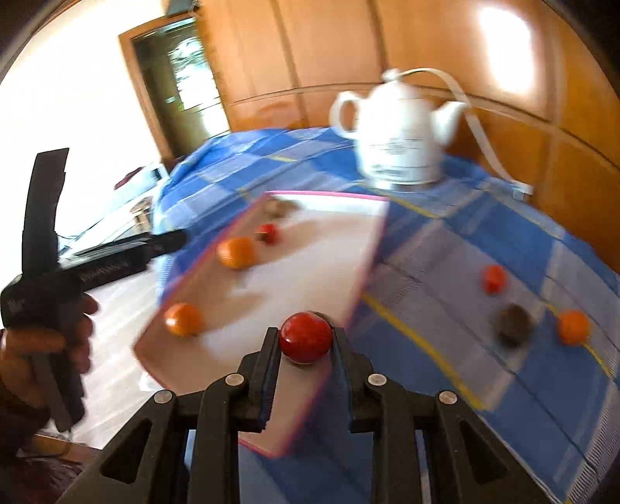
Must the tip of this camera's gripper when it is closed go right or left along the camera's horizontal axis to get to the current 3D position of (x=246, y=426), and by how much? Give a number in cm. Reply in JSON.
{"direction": "left", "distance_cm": 2.0}

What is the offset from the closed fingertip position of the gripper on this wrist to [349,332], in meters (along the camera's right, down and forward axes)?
(0.037, 0.017, 0.068)

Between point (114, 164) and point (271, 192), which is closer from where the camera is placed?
point (271, 192)

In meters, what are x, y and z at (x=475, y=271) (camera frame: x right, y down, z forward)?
(0.184, 0.002, 0.210)

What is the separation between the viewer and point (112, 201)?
4.998ft

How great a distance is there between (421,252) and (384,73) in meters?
0.47

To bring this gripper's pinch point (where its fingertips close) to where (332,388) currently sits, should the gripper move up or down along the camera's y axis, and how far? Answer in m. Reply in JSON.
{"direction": "down", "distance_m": 0.054}

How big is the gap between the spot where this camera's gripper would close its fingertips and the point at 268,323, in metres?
0.10

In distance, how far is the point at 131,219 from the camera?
5.703 ft

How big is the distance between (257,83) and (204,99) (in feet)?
11.09

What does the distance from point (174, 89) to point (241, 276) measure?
4384 mm

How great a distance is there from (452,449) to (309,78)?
0.85 meters

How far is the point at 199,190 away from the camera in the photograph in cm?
53.7

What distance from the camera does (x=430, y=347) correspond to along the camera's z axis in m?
0.17

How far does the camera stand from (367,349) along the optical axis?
18.3 centimetres

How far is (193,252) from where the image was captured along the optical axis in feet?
1.02

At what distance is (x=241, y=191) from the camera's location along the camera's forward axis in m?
0.41

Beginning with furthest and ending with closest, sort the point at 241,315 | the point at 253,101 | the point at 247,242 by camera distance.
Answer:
the point at 253,101 → the point at 247,242 → the point at 241,315

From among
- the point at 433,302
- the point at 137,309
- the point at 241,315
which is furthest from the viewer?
the point at 137,309

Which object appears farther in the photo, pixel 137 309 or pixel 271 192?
pixel 137 309

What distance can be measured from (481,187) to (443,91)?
0.21 metres

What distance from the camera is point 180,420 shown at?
0.06 meters

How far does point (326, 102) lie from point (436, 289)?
0.68m

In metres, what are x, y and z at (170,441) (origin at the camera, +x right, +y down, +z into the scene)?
(-0.040, 0.051, 0.049)

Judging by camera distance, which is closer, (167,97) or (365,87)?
(365,87)

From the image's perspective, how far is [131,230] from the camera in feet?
5.81

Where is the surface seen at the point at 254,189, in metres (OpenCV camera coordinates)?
(-0.095, -0.152, 0.420)
